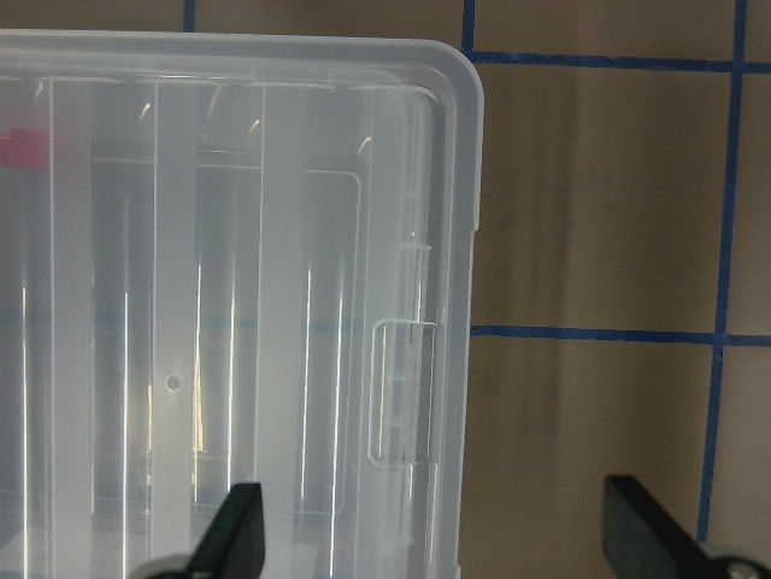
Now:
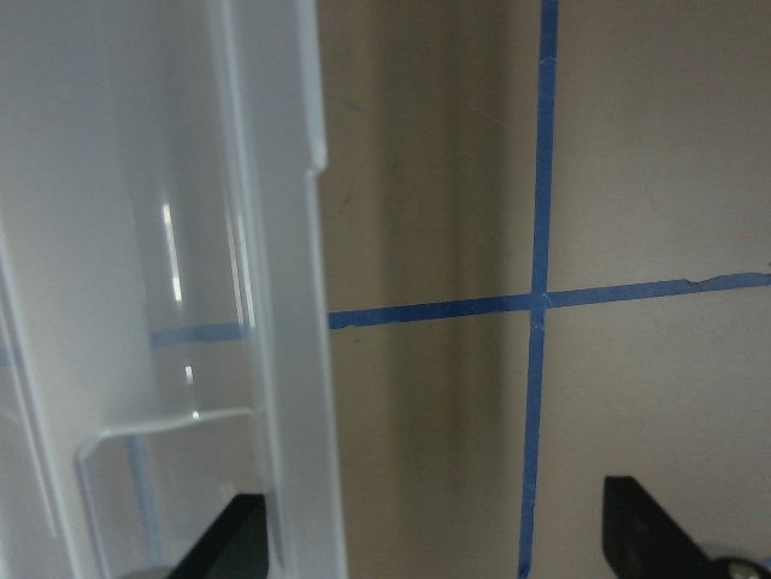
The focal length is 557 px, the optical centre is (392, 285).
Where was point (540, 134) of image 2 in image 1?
[723, 230]
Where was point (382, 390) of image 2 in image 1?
[607, 386]
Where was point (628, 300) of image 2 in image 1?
out of view
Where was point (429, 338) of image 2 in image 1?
[641, 355]
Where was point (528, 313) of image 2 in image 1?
[711, 346]
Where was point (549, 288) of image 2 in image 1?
[728, 331]
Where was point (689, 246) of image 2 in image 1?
out of view
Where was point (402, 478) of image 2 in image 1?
[615, 453]
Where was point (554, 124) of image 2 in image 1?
[733, 225]
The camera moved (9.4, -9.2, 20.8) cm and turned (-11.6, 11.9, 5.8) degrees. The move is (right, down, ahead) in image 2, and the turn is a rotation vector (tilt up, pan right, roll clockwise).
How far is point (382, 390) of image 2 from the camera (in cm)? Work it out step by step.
Match in image 1: (607, 386)
Lens distortion: small
Corrected for the turn = (607, 386) rotated by (11.6, -11.9, -5.8) degrees = (483, 255)
Disparity in y = 255 − 390 = -135 px
Pixels from centre = 255 − 285 = -30 px
Depth = (focal length × move down − pixels from centre × move ahead) ÷ disparity = (557 × (-9.2) − (-30) × 20.8) ÷ (-135) = (-5124.4 − (-624)) ÷ (-135) = -4500.4 ÷ (-135) = 33.3 cm
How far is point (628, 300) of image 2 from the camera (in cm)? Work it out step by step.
Match in image 1: out of view, so can't triangulate
Estimated depth ≈ 35.3 cm
